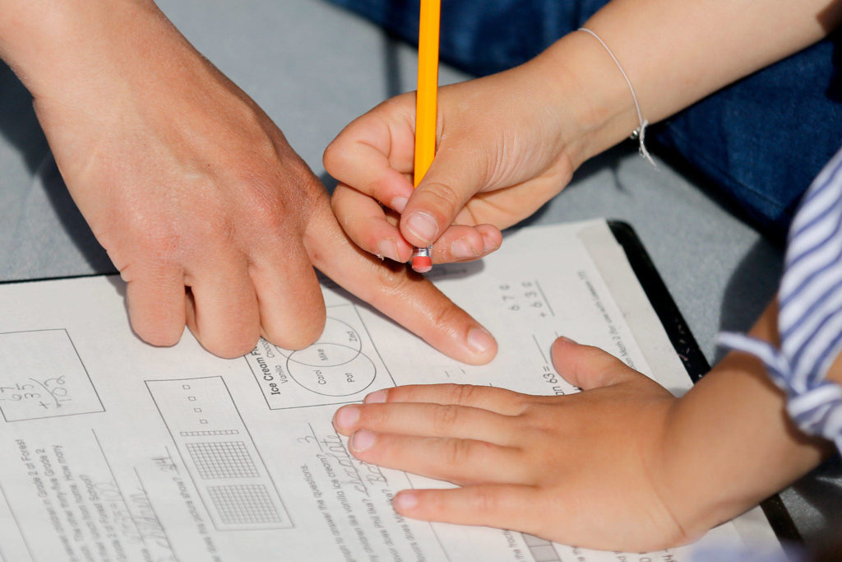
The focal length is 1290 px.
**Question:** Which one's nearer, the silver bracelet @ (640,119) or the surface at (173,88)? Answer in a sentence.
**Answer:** When the silver bracelet @ (640,119) and the surface at (173,88) are compared by distance to the camera, the closer is the surface at (173,88).

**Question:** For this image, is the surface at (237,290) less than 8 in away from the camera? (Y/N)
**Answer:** N

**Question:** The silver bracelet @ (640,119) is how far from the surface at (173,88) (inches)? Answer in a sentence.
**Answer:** As the crow flies, the surface at (173,88) to the silver bracelet @ (640,119) is 6.2 in.

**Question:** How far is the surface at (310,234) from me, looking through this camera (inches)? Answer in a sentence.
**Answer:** Measured from the camera, the surface at (310,234) is 15.0 in away.

